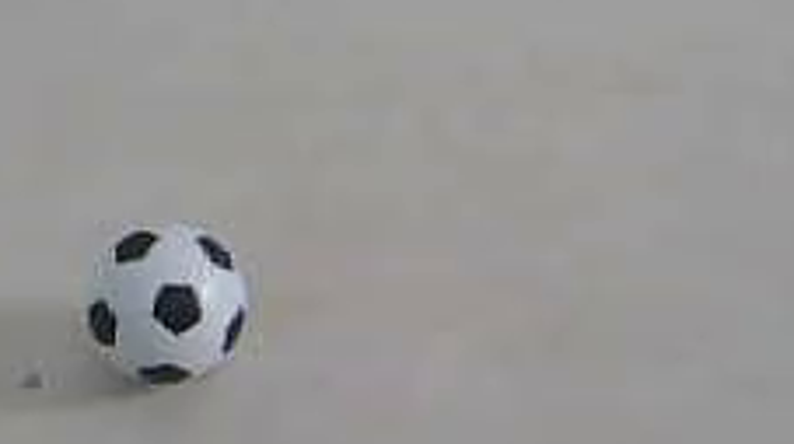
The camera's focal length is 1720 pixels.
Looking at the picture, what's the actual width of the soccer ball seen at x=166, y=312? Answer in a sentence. To fit around the soccer ball seen at x=166, y=312, the fingers should spread 1.4 inches.
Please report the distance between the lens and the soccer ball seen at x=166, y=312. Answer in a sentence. From where the picture was taken, the soccer ball seen at x=166, y=312 is about 14.7 inches away.
